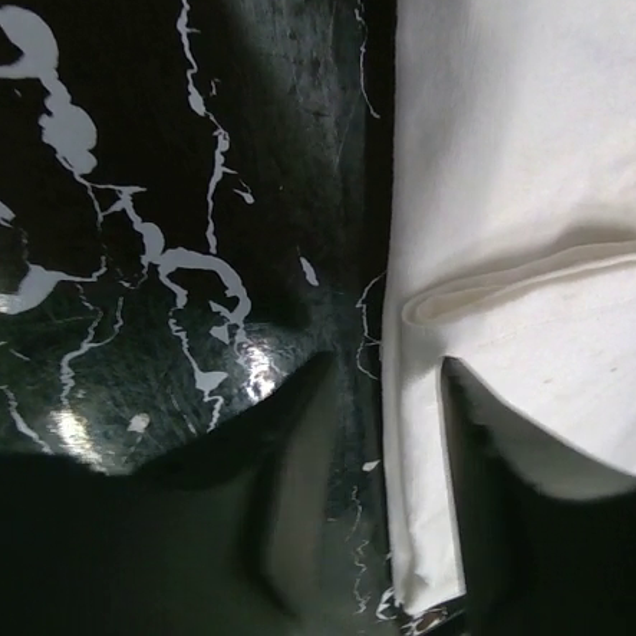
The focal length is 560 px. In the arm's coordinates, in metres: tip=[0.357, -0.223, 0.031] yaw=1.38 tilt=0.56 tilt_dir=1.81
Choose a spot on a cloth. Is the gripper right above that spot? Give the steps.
Cloth: pixel (622, 172)
Spot straight below the gripper: (353, 328)
Offset right in the image: about 0.086 m
Offset up in the image: about 0.035 m
Image right, in the arm's axes = (cos(yaw), sin(yaw)) = (cos(1.38), sin(1.38)) = (0.190, 0.982)
Image up, in the arm's axes = (-sin(yaw), cos(yaw)) = (-0.982, 0.190)
Move = offset right * image right + offset up * image up = 0.086 * (0.190, 0.982) + 0.035 * (-0.982, 0.190) = (-0.018, 0.091) m
Goal = tip + move = (0.357, -0.223) + (-0.018, 0.091) = (0.339, -0.132) m
Distance to move = sqrt((-0.018)^2 + 0.091^2) = 0.093 m
Lined up (within 0.02 m)? 0.093 >= 0.02, so no
